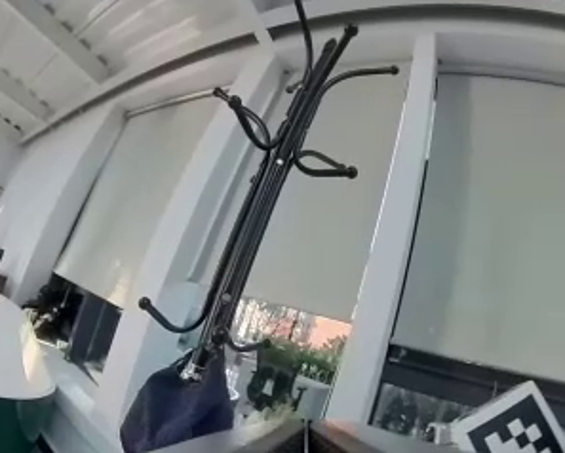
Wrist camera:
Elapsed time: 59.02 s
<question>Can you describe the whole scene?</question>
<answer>A black coat stand with curved hooks appears tilted in a white room, with a dark fabric item hanging near the bottom. Behind it are windows with light roller blinds partly pulled down, and greenery shows below the middle one. A black and white square-patterned marker is in the lower right corner.</answer>
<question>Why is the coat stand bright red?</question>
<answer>It isn't red; it's black.</answer>
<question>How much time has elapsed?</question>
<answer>The elapsed time is 59.02 s.</answer>
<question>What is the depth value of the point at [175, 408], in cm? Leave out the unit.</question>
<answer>28.2</answer>
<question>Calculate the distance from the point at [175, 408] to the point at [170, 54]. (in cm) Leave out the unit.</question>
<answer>262.6</answer>
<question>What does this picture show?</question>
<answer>It shows a dark metal coat stand with a dark item hanging low on it, in front of windows with pale roller blinds.</answer>
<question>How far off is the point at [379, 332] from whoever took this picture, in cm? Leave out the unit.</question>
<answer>71.5</answer>
